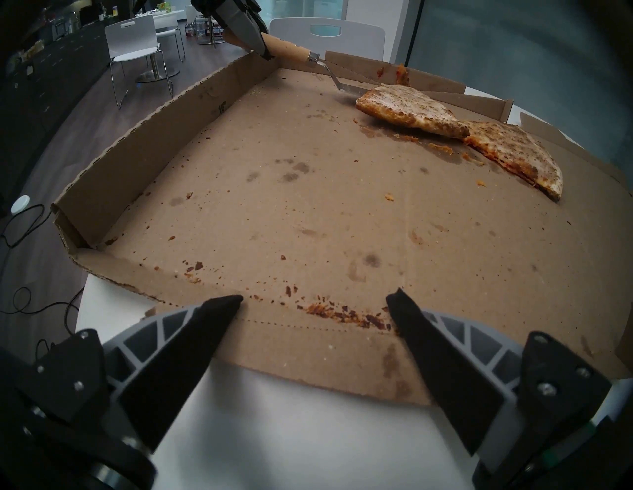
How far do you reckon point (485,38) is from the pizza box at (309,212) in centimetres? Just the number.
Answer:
98.0
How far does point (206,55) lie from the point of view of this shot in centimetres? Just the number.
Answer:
336.6
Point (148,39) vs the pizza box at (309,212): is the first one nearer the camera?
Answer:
nope
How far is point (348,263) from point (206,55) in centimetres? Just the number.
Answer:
468.7
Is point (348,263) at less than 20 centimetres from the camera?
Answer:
yep
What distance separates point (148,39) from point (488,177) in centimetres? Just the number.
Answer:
301.9
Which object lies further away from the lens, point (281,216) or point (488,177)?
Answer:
point (488,177)
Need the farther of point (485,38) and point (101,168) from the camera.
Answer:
point (485,38)
